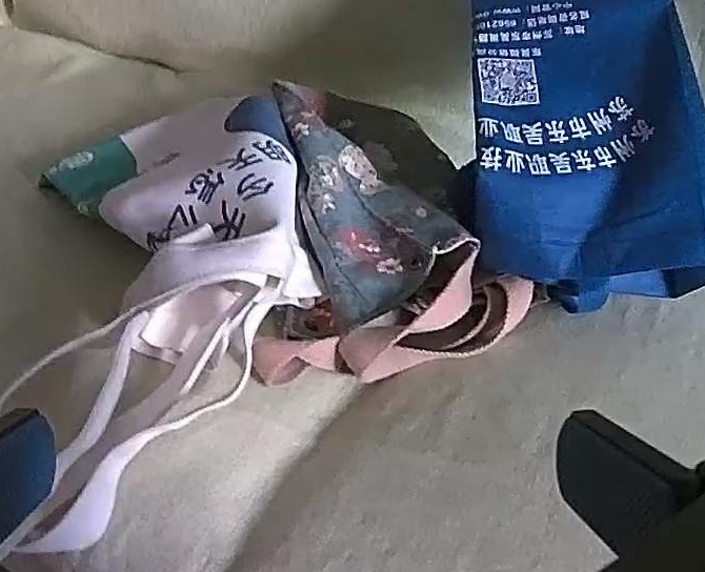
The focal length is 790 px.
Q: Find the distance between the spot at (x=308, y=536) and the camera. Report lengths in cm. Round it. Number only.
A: 42
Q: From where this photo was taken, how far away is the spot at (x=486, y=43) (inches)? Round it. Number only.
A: 24
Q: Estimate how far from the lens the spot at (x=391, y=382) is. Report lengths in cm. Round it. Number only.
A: 52
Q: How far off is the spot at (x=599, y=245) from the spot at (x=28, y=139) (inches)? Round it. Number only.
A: 24
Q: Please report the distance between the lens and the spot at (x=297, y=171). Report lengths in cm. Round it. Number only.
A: 58
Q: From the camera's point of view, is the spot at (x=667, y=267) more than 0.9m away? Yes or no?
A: no
